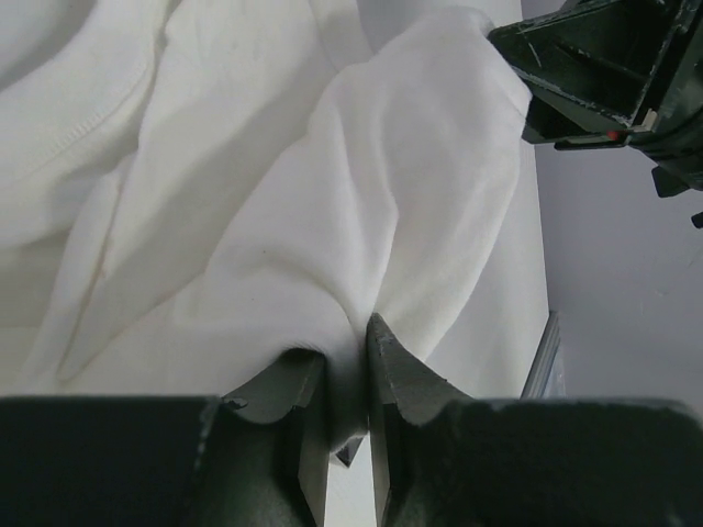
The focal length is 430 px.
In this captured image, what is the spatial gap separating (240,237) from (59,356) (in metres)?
0.075

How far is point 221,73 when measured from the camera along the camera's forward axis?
0.189 metres

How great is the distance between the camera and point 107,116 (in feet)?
0.497

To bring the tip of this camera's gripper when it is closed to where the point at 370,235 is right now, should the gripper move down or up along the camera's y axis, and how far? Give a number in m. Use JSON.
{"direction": "up", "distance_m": 0.029}

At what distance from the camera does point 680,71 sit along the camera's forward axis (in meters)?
0.205

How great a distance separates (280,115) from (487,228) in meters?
0.119

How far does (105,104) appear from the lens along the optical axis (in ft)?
0.496

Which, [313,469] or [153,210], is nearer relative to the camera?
[313,469]

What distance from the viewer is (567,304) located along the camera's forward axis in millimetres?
803

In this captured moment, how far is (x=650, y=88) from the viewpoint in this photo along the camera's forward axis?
8.15 inches

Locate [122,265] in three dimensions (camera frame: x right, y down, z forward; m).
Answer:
(-0.087, -0.002, 0.161)

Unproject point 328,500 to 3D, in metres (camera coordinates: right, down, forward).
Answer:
(-0.015, 0.141, 0.262)

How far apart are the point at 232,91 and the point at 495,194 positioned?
0.413 feet

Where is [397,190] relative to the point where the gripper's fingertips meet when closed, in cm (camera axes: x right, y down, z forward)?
(1.8, -4.8, 1.7)

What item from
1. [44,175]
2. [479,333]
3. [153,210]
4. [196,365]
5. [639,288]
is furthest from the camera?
[639,288]

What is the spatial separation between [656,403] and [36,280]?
16.6 centimetres

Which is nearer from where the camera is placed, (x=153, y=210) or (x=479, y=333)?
(x=153, y=210)

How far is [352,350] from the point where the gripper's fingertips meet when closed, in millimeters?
35

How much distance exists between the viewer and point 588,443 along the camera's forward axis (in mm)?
32

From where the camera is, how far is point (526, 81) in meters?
0.202

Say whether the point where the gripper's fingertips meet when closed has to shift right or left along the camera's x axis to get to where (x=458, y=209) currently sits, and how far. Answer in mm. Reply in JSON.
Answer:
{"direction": "right", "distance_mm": 42}

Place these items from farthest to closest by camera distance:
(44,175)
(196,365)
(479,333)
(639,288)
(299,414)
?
(639,288) > (479,333) > (44,175) > (196,365) > (299,414)

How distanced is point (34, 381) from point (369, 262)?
0.116m

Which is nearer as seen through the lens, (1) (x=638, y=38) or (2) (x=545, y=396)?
(1) (x=638, y=38)

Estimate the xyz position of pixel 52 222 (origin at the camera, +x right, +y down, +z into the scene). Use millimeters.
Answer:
(-100, -16, 141)

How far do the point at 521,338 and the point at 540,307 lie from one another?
0.423 ft

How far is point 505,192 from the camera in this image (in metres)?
0.185
